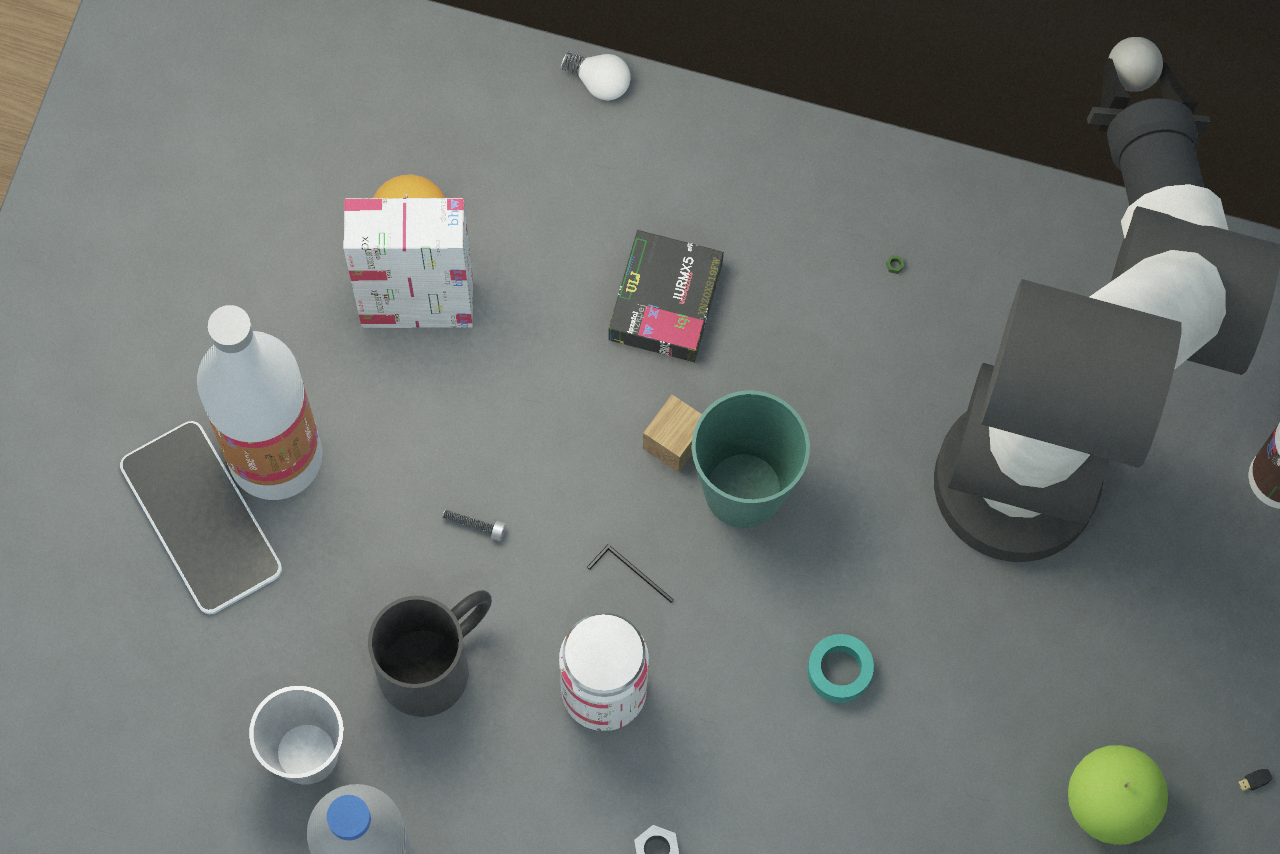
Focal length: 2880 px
please estimate depth for the plug located at (1255, 780)
(a) 1.10 meters (b) 0.54 meters (c) 2.24 meters
(c)
Checking: how far is the bottle located at (258, 408) from my camera right now?
(a) 3.55 meters (b) 2.12 meters (c) 9.97 meters (d) 5.95 meters
(b)
Along the viewing direction, how far away is the ball located at (1137, 63)?
(a) 3.71 meters (b) 2.24 meters (c) 1.36 meters (d) 6.11 meters
(b)
Find the distance between the jar located at (603, 671) and the camera.
(a) 1.00 meters (b) 2.14 meters
(b)
How much farther into the scene does the spot at pixel (529, 111) lie than the spot at pixel (1239, 285)?
(a) 0.32 meters (b) 0.13 meters (c) 0.21 meters (d) 0.51 meters
(a)
what is distance between the spot at pixel (319, 471) and the spot at pixel (1239, 285)
(a) 1.56 meters (b) 0.74 meters
(b)
Estimate the camera's range to the spot at pixel (687, 437).
(a) 2.28 meters (b) 1.15 meters
(a)
